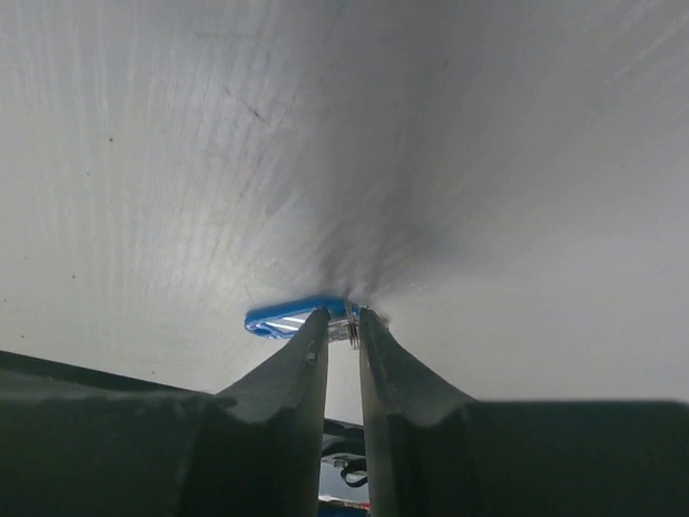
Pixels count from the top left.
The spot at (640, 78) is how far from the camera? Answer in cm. about 8 cm
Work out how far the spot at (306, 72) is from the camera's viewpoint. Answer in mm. about 81 mm
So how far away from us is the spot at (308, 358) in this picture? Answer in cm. about 10 cm
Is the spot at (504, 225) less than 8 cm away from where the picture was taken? no
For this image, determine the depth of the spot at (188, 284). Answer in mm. about 155 mm
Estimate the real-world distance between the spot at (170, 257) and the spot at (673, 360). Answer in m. about 0.20 m
